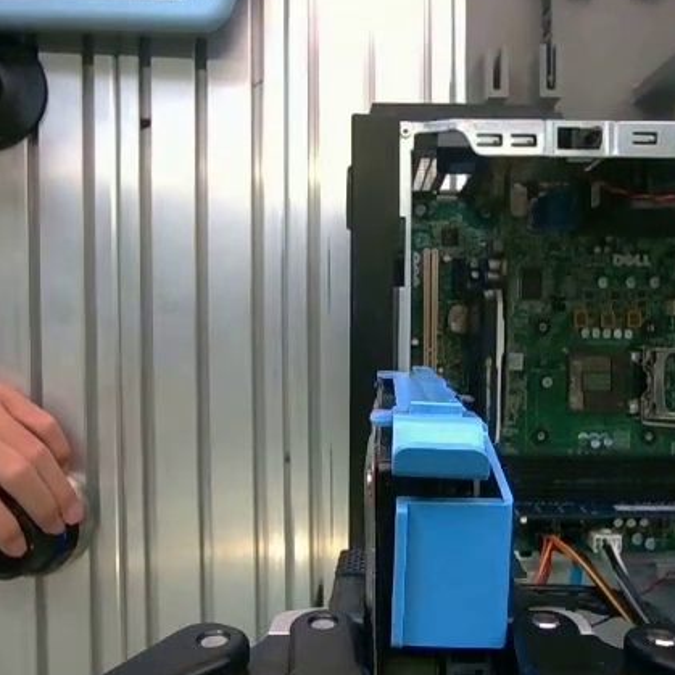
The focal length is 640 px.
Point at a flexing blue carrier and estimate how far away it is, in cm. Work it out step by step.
Pixel: (451, 564)
Edges: (395, 513), (510, 503)
Apparent size = √((510 - 395)² + (513 - 503)²) = 115 px
Actual size ≈ 2.0 cm
Depth = focal length · actual size / apparent size = 640 · 2.0 / 115 = 11.1 cm
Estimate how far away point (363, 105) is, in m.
0.452
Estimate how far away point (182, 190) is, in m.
0.453
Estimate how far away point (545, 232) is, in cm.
43.5
